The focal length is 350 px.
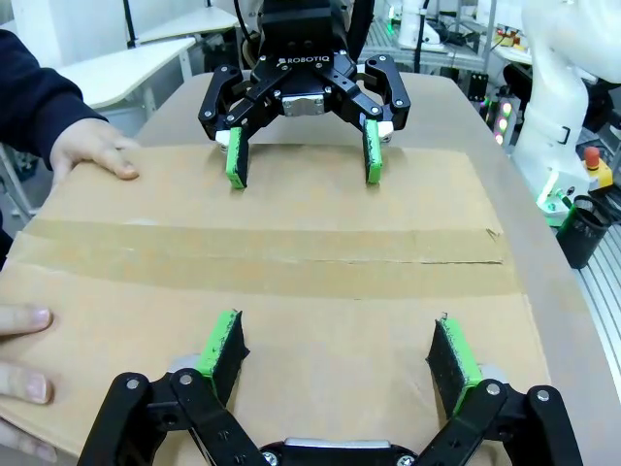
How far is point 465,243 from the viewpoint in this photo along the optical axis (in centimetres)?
19.3

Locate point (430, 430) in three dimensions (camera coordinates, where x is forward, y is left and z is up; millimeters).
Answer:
(123, -49, -78)

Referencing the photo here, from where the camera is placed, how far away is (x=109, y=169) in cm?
25.8

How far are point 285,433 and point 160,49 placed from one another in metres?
1.274

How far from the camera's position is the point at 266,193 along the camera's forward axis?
23.1 centimetres

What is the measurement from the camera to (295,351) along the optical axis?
0.152 m

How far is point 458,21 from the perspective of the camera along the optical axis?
1611 millimetres

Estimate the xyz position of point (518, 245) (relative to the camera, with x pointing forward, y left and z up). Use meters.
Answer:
(0.337, -0.225, -0.008)

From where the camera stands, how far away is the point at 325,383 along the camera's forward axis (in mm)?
140

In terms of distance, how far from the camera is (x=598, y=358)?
0.230 m

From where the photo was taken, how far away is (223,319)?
13.2cm

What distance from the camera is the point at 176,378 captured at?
0.334 ft

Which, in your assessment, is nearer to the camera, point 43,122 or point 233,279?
point 233,279

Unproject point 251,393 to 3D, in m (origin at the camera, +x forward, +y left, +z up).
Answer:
(0.138, 0.025, -0.066)

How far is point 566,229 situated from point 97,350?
2.054 ft

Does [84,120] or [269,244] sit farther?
[84,120]

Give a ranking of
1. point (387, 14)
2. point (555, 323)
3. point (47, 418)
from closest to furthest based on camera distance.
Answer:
point (47, 418) → point (555, 323) → point (387, 14)

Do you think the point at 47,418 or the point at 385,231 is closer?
the point at 47,418

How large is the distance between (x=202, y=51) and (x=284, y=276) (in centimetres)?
242.4

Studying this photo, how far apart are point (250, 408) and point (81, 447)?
83mm

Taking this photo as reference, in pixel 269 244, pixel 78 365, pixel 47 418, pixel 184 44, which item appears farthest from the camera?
pixel 184 44

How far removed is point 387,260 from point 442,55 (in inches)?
58.17

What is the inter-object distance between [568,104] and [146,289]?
0.630 meters
